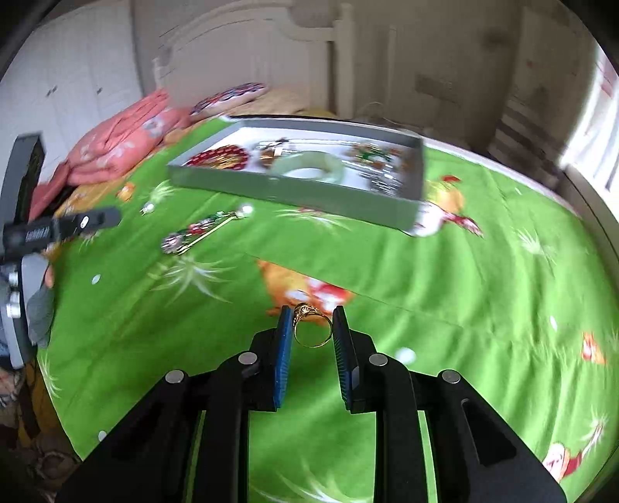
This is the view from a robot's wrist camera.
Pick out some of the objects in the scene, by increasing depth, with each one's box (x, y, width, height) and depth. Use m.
1. jeweled hair pin: [161, 205, 92, 50]; 0.177 m
2. gray jewelry box: [168, 116, 256, 115]; 0.186 m
3. pale green bangle: [269, 151, 76, 34]; 0.243 m
4. red beaded bracelet: [183, 145, 66, 25]; 0.273 m
5. patterned pillow: [190, 83, 78, 39]; 0.767 m

